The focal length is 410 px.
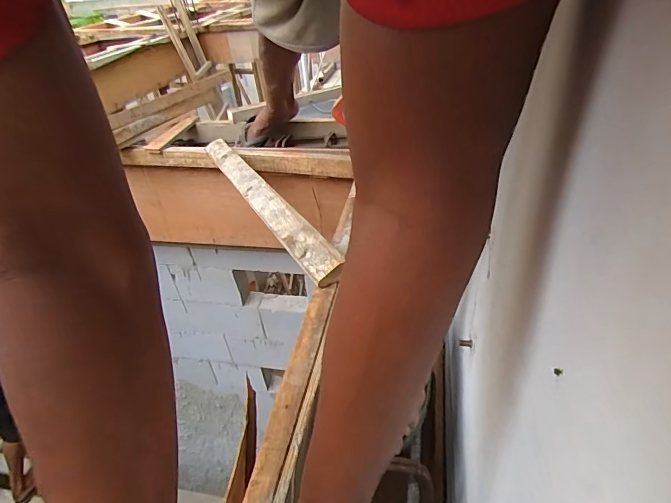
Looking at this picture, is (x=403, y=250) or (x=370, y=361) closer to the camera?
(x=403, y=250)

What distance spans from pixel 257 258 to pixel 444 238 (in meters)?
1.379

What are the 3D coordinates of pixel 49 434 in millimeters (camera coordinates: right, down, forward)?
(-153, 97, 217)

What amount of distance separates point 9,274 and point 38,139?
0.242 feet

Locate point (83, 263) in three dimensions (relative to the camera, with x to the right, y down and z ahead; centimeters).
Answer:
(-14.6, 0.7, 23.6)

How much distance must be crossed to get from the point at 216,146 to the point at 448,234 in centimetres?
109.2

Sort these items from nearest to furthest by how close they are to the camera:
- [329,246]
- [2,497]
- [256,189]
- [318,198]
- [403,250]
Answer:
[403,250] < [329,246] < [256,189] < [318,198] < [2,497]

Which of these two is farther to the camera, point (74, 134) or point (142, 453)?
point (142, 453)

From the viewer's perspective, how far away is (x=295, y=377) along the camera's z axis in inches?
20.58

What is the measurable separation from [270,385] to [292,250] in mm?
1472

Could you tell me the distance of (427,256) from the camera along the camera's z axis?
0.587 ft

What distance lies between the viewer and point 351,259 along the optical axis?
21.7 centimetres

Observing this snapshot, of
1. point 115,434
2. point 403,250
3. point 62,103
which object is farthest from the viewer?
point 115,434

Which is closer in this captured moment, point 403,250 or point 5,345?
point 403,250

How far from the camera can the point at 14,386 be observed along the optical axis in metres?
0.214

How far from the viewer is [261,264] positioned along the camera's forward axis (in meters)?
1.515

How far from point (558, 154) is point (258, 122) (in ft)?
3.666

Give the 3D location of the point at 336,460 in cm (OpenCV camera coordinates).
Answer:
(0.1, 13.7, 26.7)

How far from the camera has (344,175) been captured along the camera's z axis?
1122 mm

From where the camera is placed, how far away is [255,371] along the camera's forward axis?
1.971 meters

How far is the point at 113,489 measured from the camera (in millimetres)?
224

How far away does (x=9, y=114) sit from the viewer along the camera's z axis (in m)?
0.188

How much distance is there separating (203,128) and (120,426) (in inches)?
49.88
